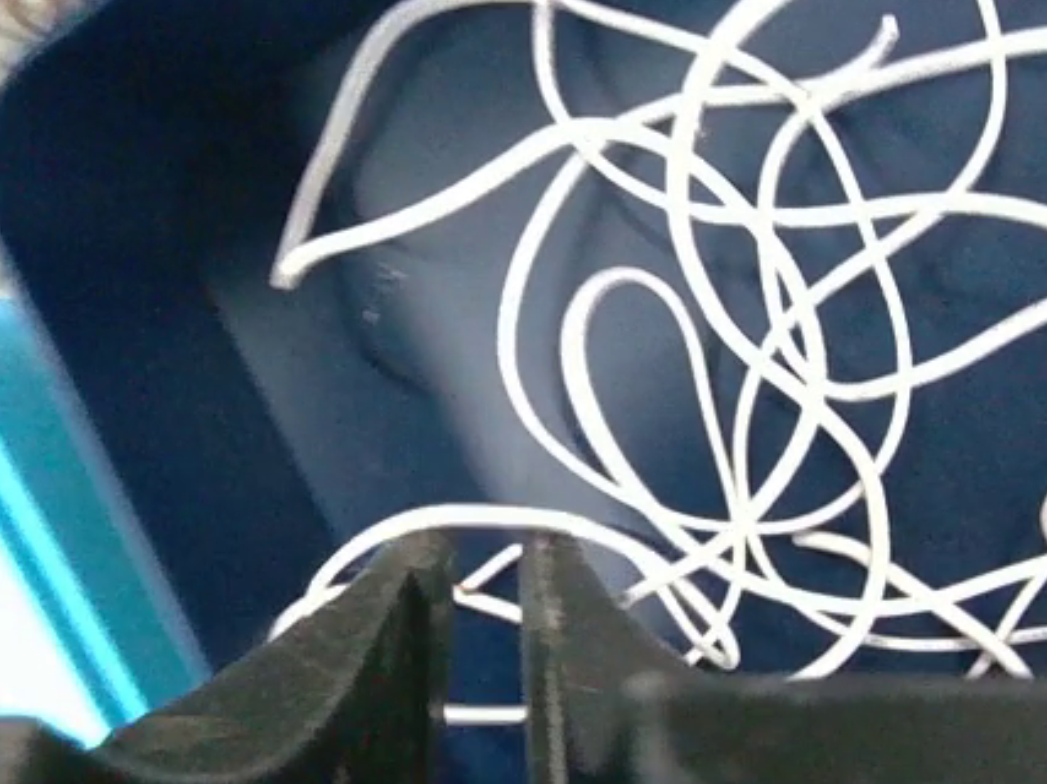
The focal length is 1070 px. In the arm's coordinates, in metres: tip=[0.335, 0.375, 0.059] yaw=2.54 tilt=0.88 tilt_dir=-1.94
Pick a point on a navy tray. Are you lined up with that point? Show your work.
Navy tray: pixel (295, 412)
Going straight down, the gripper lands at: (556, 509)
Gap right in the picture ≈ -0.050 m
Gap up in the picture ≈ 0.017 m
Picture right, in the arm's axes = (cos(yaw), sin(yaw)) = (cos(2.54), sin(2.54)) = (-0.824, 0.566)
Picture up, in the arm's axes = (-sin(yaw), cos(yaw)) = (-0.566, -0.824)
Move = gap right × picture right + gap up × picture up = -0.050 × (-0.824, 0.566) + 0.017 × (-0.566, -0.824) = (0.032, -0.042) m
New position = tip + move = (0.335, 0.375) + (0.032, -0.042) = (0.367, 0.333) m
Length of the move = √(0.032² + (-0.042)²) = 0.053 m
Lined up (within 0.02 m)? 0.053 ≥ 0.02, so no
